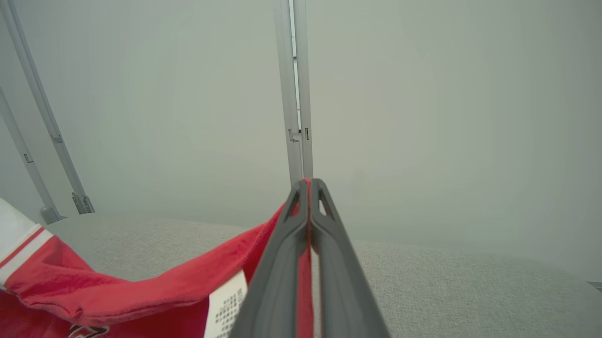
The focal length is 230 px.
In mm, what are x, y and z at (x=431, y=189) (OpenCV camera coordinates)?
(354, 56, 614)

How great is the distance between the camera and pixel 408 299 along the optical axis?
28.5 centimetres

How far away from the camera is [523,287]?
29.5cm

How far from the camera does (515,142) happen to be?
0.522 meters

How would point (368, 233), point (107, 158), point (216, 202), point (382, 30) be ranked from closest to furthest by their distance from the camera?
1. point (382, 30)
2. point (368, 233)
3. point (216, 202)
4. point (107, 158)

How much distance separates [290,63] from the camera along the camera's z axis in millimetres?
597

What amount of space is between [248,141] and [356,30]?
41.3cm

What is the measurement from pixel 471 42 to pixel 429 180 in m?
0.330

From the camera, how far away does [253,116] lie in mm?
672

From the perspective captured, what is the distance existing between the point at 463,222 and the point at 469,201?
6.5 cm

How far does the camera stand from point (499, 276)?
31.5cm

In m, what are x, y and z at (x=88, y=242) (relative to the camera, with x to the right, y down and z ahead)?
(-0.404, 0.142, 0.433)

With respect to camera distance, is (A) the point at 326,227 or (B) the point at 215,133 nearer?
(A) the point at 326,227

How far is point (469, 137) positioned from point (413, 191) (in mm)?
188

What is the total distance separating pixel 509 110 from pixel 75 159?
149.9 centimetres

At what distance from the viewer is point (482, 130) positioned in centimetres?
53.4

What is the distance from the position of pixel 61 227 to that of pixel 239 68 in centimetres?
57.3

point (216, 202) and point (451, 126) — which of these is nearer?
point (451, 126)

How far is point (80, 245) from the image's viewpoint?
42.6 centimetres

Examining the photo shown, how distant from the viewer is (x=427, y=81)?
20.95 inches

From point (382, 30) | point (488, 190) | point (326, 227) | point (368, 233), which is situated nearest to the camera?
point (326, 227)

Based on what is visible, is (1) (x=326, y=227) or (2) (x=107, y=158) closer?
(1) (x=326, y=227)

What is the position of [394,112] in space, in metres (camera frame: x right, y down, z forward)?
(0.237, -0.140, 0.576)
